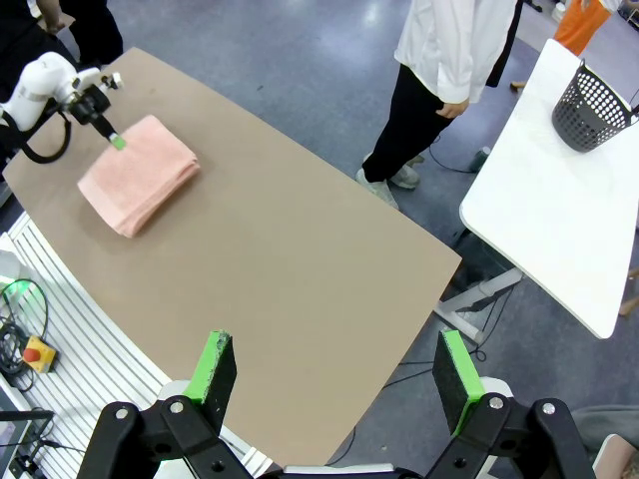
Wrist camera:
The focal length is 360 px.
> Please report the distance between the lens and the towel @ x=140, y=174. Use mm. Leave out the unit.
729
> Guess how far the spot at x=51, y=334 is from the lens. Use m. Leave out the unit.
0.780
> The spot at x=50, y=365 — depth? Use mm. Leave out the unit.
733
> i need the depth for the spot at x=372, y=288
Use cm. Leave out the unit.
75.8
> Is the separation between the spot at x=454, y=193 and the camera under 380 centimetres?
Yes
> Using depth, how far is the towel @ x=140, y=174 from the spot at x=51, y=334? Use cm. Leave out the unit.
53.2
